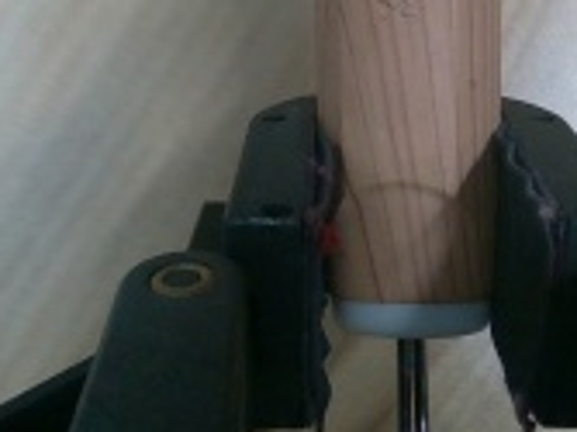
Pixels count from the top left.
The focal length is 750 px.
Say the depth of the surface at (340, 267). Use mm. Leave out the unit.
96

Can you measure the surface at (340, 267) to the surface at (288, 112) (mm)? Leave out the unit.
24

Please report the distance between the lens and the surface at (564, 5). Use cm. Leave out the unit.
13.2

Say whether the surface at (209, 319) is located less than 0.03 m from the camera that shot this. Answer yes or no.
no

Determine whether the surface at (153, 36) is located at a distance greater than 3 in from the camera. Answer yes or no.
yes

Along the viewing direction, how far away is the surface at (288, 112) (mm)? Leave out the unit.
105

